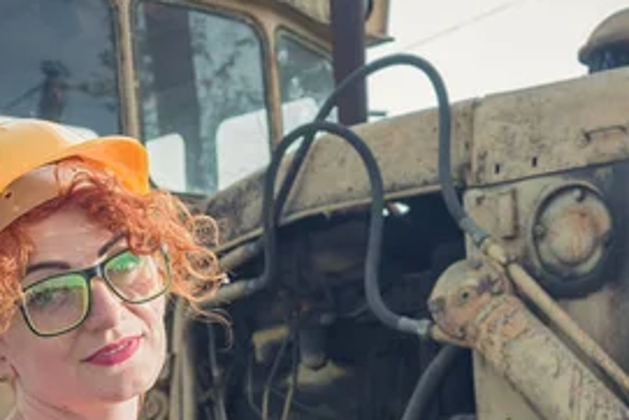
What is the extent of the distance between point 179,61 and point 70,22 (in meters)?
0.46

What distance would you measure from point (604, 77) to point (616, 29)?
1.56 ft

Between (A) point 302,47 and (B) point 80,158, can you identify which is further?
(A) point 302,47

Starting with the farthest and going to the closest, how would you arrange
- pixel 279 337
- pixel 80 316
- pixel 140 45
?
pixel 140 45 > pixel 279 337 > pixel 80 316

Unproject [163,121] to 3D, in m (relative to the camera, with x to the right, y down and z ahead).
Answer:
(-0.49, -0.29, 5.09)

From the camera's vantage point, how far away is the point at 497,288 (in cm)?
335

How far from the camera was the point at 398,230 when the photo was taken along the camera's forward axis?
154 inches

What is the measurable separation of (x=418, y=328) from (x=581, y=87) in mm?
644

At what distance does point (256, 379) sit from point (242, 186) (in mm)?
526

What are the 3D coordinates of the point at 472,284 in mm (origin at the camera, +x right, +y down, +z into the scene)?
(343, 161, 3371)

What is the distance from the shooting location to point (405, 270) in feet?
12.9

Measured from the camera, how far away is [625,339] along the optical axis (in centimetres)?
325

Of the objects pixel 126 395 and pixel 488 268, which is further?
pixel 488 268

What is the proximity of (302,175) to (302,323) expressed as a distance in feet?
1.27

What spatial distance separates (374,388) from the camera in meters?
4.01

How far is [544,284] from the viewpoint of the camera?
11.0 feet

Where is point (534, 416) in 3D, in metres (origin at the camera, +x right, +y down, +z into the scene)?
(0.47, 0.44, 3.31)

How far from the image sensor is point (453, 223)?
3.81m

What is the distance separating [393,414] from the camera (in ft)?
12.9

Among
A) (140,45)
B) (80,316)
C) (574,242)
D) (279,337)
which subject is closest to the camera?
(80,316)

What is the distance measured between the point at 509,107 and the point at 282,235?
0.83m

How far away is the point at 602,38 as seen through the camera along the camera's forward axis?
151 inches
